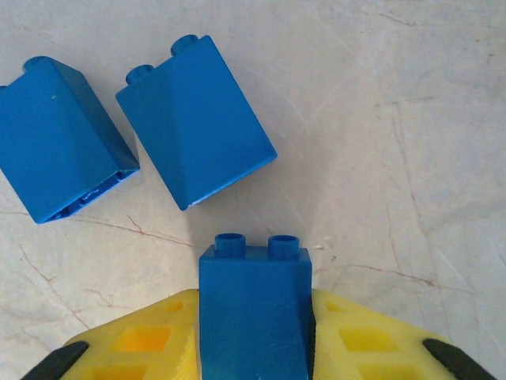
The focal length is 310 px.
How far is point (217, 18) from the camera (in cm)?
9.7
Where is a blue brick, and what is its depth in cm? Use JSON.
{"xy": [255, 288], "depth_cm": 8.3}
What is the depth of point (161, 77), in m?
0.085
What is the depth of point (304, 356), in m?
0.083
